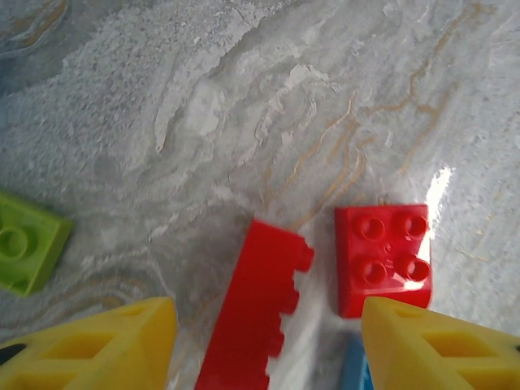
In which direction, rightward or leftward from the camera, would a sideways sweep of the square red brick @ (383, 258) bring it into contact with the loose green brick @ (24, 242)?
leftward
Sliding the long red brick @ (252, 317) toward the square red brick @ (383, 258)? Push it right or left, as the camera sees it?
right
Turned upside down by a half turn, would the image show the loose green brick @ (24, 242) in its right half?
yes
